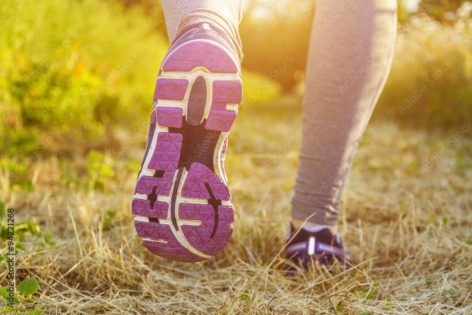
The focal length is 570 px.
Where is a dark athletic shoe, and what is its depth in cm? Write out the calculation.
Location: (190, 149)
Opposite edges: (177, 259), (205, 23)
Size in pixels = √((205 − 177)² + (259 − 23)²) = 238 px
True size ≈ 25.0 cm
Depth = focal length × true size / size in pixels = 570 × 25.0 / 238 = 59.9 cm
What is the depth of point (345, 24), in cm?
68.6
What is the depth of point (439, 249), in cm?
76.7
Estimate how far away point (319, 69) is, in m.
0.710
